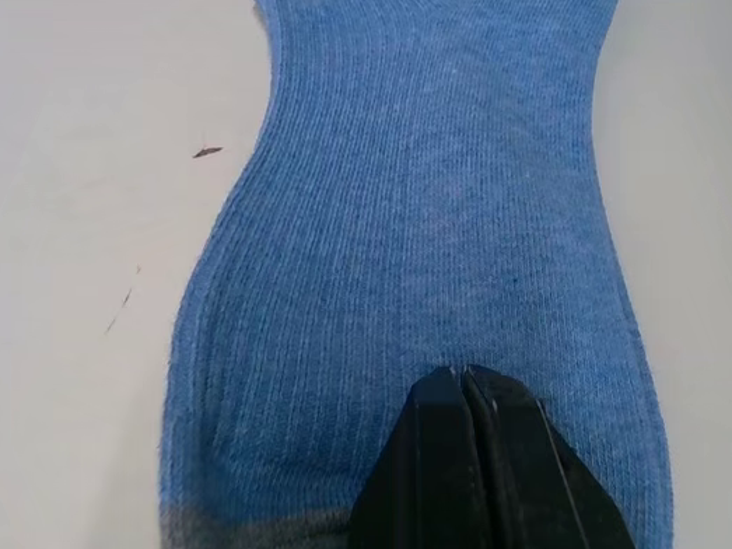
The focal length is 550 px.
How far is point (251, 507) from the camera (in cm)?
8.0
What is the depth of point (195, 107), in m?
0.14
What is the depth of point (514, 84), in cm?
13.0
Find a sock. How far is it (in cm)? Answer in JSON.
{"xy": [413, 226], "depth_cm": 11.1}
